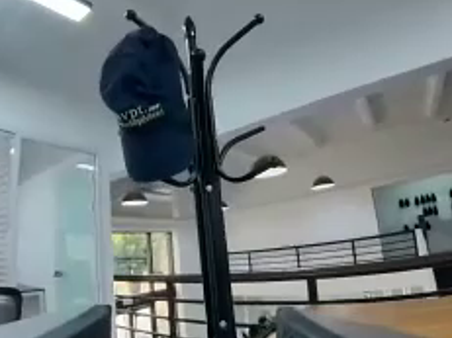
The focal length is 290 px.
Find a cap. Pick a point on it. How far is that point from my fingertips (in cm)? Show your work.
Where the fingertips would meet: at (171, 309), depth ≈ 10.7 cm
Cap: at (141, 88), depth ≈ 44.7 cm
Forward = object depth − fingertip depth = 44.7 − 10.7 = 34.0 cm
Right of the fingertips ≈ -6.7 cm
Down from the fingertips ≈ -18.0 cm
Distance = √(forward² + right² + down²) = √(34.0² + (-6.7)² + (-18.0)²) = 39.0 cm
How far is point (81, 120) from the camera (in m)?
3.27
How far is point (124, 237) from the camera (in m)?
5.68
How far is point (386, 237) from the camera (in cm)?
541.9
